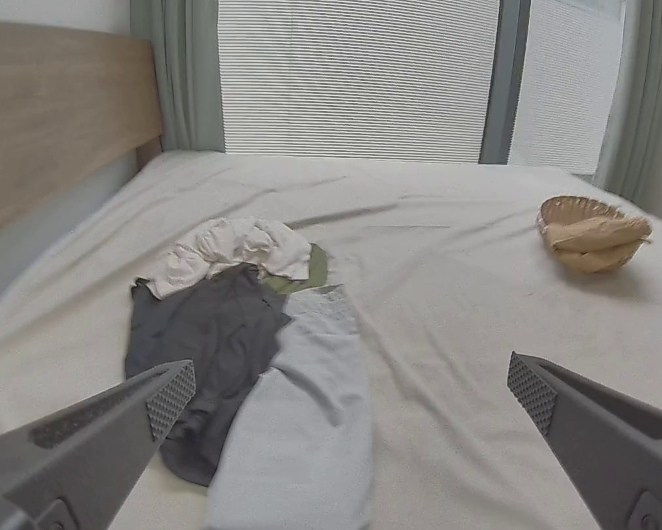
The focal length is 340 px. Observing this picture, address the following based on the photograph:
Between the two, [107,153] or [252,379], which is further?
[107,153]

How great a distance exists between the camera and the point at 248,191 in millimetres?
966

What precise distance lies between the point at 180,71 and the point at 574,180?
1829 millimetres

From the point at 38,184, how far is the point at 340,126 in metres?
1.20

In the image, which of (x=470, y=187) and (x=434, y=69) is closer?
(x=470, y=187)

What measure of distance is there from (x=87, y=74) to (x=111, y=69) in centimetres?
13.9

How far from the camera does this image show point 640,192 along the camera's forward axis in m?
1.55

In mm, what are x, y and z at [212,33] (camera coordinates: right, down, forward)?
(-483, -884, 1077)

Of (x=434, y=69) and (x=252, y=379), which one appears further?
(x=434, y=69)

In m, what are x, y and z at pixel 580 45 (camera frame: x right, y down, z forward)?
(1.304, -1.070, 1.220)

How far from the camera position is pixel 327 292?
1.948 ft

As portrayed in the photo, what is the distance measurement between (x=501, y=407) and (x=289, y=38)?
147.0 cm

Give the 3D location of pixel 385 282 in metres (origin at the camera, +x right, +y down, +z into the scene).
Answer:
(0.103, 0.036, 0.645)

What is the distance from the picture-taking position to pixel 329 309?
0.55 m

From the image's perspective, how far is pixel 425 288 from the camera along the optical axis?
0.63 meters

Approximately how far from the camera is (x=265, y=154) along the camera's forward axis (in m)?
1.47

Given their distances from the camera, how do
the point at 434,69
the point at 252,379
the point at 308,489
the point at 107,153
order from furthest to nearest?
the point at 434,69 → the point at 107,153 → the point at 252,379 → the point at 308,489

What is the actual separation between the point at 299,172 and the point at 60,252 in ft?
2.57

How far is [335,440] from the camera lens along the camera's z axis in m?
0.36

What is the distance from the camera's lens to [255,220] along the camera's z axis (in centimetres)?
67.5

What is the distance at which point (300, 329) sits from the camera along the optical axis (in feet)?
1.60

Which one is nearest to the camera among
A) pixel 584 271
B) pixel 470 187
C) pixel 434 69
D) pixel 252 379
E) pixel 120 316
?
pixel 252 379

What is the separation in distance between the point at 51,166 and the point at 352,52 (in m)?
1.23
